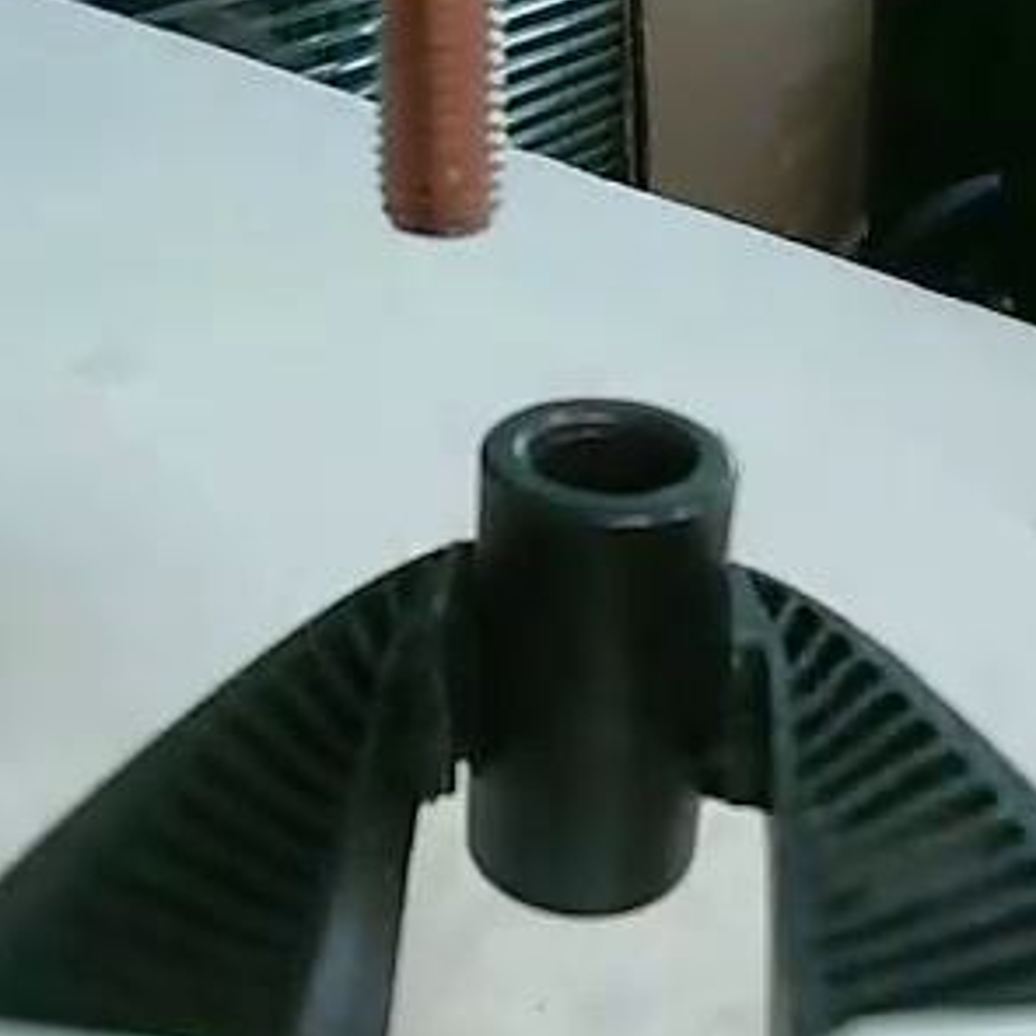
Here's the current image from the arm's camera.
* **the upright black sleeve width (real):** 2 centimetres.
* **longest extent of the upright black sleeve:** 4 centimetres.
